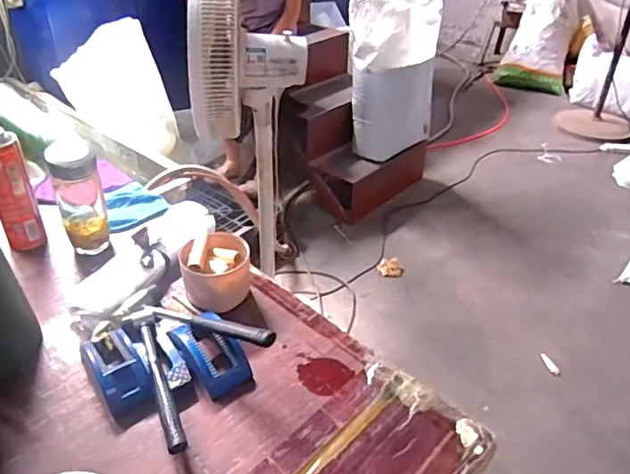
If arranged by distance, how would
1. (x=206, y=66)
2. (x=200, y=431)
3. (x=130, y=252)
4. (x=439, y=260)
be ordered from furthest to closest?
(x=439, y=260) > (x=206, y=66) > (x=130, y=252) > (x=200, y=431)

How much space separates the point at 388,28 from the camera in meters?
2.085

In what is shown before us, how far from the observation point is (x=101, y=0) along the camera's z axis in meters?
2.096

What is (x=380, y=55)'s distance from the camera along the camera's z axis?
2.163 meters

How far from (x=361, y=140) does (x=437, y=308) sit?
901 millimetres

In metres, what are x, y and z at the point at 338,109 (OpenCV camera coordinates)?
(0.102, -0.567, 2.301)

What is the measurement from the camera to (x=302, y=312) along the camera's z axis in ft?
2.628

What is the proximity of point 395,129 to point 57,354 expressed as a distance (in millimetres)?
1892

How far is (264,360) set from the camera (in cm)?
72.2

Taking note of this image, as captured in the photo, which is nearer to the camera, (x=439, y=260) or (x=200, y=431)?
(x=200, y=431)

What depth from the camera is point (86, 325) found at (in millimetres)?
745

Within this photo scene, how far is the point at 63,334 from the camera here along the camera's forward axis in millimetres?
747

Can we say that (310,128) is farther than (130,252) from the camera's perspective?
Yes

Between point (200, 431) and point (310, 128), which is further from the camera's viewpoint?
point (310, 128)

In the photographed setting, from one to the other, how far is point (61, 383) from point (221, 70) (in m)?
0.704

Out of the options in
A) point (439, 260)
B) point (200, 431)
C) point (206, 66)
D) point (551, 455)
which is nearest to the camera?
point (200, 431)

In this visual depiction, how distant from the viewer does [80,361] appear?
711 millimetres

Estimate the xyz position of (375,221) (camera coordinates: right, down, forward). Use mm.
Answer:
(262, -67, 2280)

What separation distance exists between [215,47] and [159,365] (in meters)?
0.698

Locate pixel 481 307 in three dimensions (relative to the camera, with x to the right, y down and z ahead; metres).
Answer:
(0.581, 0.245, 1.862)

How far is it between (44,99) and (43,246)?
1299 millimetres

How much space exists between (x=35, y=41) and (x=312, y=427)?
6.935ft

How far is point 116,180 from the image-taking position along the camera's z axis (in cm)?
113.7
